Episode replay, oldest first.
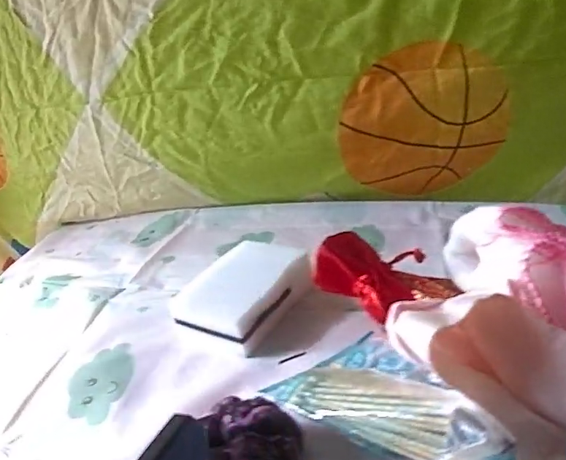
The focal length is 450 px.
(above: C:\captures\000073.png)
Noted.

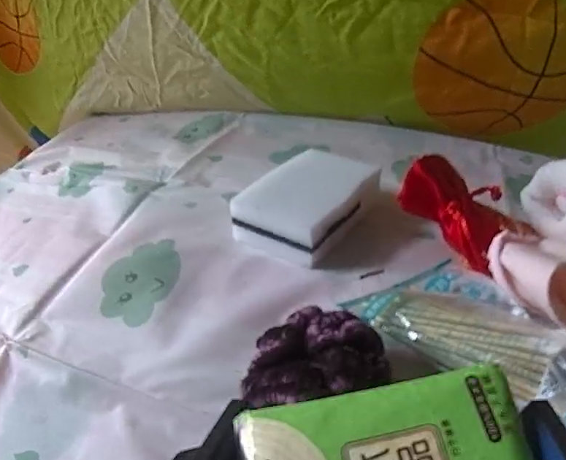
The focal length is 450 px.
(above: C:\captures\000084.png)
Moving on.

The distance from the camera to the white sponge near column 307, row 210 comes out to 9.7 in.
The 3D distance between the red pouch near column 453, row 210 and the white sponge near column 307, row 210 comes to 3.1 in.
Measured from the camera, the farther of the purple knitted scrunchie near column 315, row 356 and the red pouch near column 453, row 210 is the red pouch.
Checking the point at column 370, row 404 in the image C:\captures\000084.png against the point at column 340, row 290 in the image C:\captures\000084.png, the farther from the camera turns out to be the point at column 340, row 290 in the image C:\captures\000084.png.
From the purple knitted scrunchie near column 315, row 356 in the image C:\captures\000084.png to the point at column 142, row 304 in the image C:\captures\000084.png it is 4.3 in.
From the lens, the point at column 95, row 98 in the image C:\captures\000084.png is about 19.0 in away.
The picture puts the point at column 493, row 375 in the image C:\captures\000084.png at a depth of 3.7 in.
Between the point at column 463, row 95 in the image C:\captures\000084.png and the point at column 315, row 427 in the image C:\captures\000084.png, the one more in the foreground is the point at column 315, row 427 in the image C:\captures\000084.png.
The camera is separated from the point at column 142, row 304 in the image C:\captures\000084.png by 8.8 in.
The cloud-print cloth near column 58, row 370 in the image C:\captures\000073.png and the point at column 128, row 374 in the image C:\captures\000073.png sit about 2.4 in from each other.
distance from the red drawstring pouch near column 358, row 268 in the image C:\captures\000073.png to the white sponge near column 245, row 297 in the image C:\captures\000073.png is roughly 2.9 in
